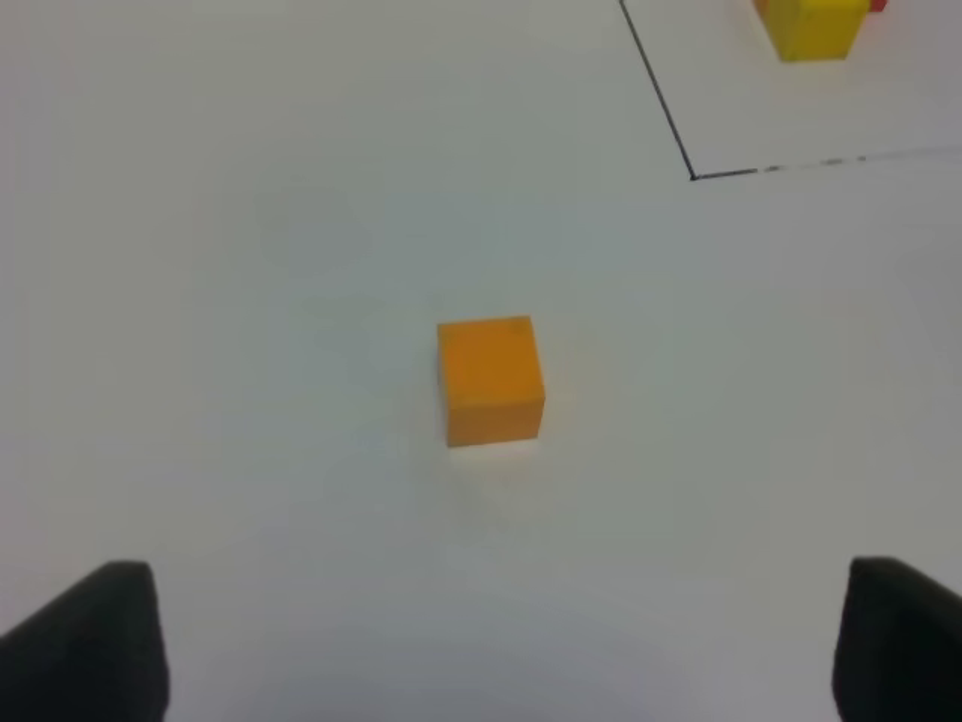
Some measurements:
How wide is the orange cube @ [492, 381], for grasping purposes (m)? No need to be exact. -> 0.04
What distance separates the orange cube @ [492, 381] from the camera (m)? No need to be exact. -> 0.36
